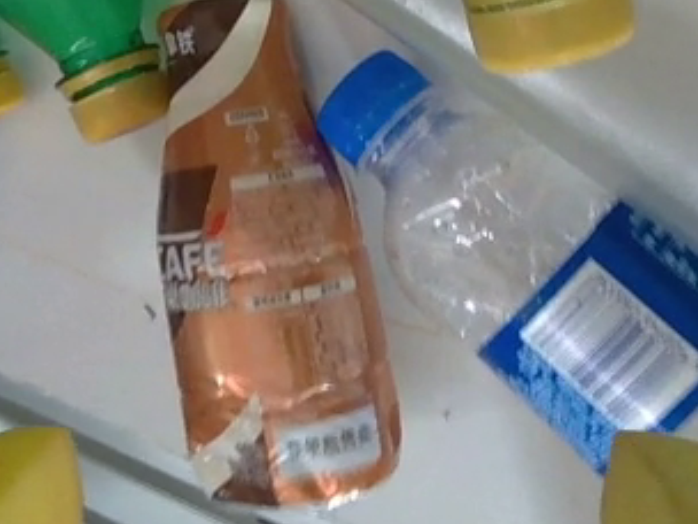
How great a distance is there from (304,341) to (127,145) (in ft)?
0.360

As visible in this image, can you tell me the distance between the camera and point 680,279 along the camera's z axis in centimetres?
20.3

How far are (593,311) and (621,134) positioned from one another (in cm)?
3.9

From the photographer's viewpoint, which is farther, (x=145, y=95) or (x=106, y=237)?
(x=106, y=237)

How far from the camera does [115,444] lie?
338mm

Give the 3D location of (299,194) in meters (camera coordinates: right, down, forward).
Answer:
(-0.013, -0.018, 0.235)

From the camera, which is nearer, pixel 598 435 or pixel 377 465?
pixel 598 435

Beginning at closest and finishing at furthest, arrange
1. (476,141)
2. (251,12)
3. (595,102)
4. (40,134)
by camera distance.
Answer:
(595,102) < (476,141) < (251,12) < (40,134)

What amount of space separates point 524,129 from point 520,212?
0.065 ft

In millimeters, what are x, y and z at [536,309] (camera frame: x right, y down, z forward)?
(42, 10, 205)

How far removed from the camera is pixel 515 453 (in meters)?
0.278

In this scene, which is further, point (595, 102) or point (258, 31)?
point (258, 31)

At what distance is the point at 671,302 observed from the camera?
0.656 ft

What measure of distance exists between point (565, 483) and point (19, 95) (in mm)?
211

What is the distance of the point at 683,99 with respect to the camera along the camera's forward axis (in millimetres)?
188

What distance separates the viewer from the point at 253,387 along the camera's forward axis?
0.235m

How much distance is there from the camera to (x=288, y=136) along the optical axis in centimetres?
23.8

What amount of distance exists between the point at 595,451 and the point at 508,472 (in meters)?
0.071

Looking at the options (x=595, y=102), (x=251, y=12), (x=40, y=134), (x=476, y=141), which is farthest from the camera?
(x=40, y=134)

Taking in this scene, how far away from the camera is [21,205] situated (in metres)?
0.325

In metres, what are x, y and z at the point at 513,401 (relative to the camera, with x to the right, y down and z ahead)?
(0.048, 0.040, 0.274)

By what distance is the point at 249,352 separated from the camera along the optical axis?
235 mm

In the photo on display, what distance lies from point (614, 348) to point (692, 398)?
0.019 meters
